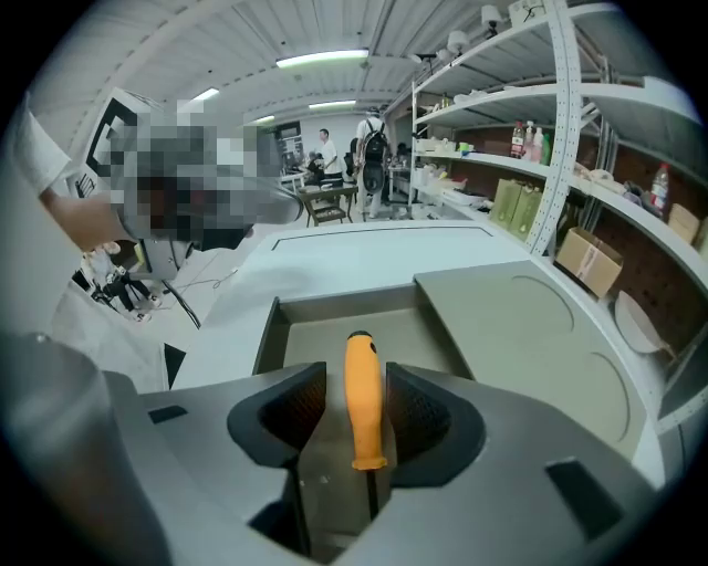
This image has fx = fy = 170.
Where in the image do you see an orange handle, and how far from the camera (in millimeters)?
x=363, y=412, 88 millimetres
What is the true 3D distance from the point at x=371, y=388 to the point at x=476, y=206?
About 1531 millimetres.
